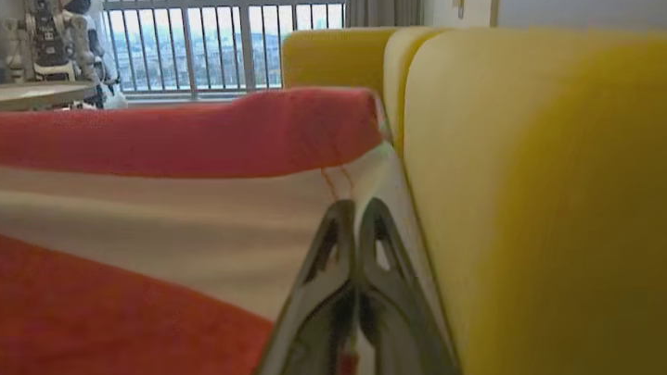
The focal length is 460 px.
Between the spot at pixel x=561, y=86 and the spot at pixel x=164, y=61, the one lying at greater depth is the spot at pixel x=164, y=61.
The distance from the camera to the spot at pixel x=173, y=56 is 3878 mm.
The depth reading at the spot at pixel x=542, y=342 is 403 mm.
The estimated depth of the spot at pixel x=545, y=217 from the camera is 386 mm.
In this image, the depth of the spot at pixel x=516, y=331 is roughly 436 mm.
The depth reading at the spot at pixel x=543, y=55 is 472 mm.
